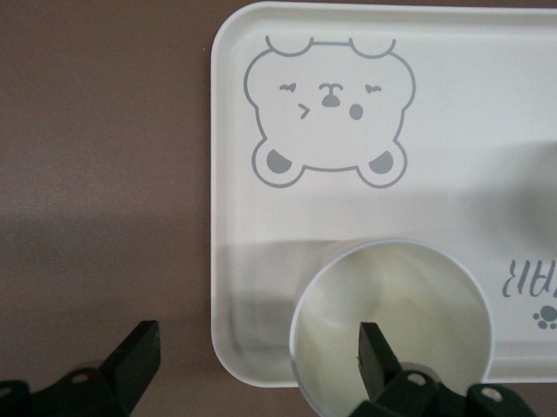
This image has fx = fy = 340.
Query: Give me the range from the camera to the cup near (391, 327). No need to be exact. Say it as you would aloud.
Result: Nineteen centimetres.
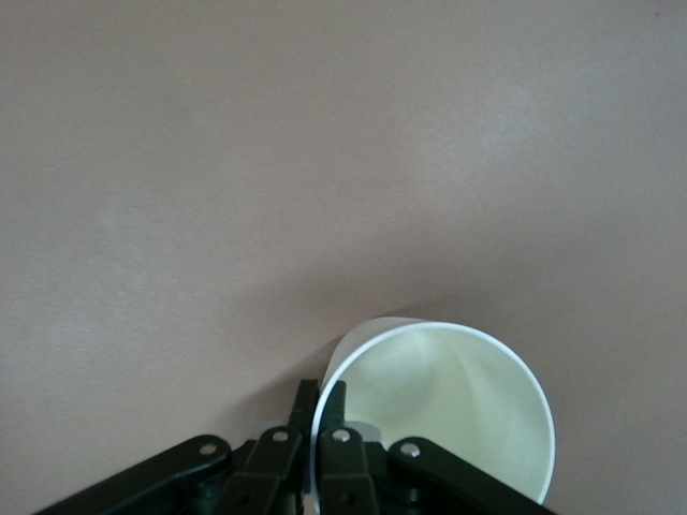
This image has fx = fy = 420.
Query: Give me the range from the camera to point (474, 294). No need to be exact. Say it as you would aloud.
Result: Twenty-three centimetres.
